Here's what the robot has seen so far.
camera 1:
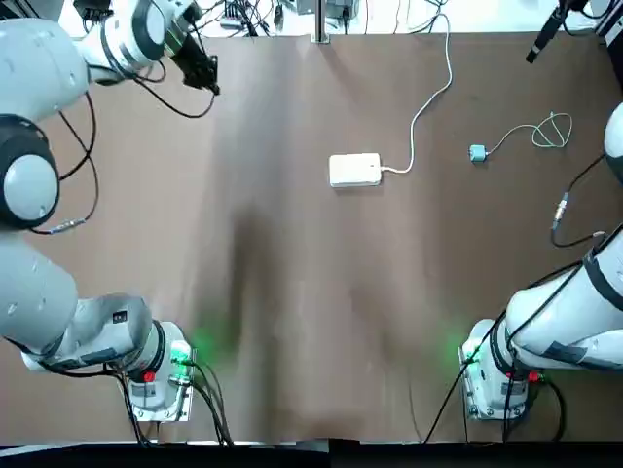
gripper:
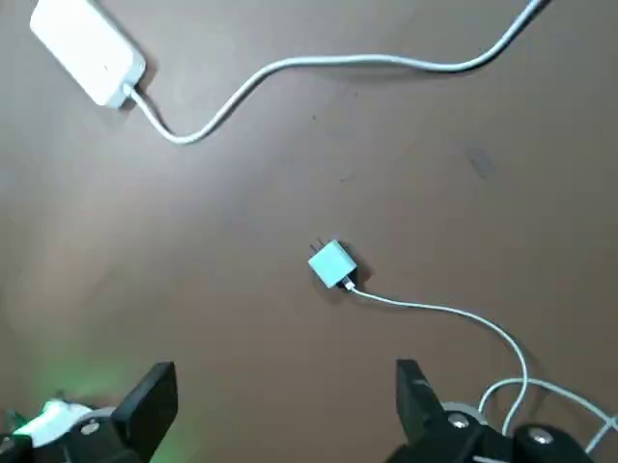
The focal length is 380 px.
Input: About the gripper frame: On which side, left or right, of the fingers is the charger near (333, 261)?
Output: right
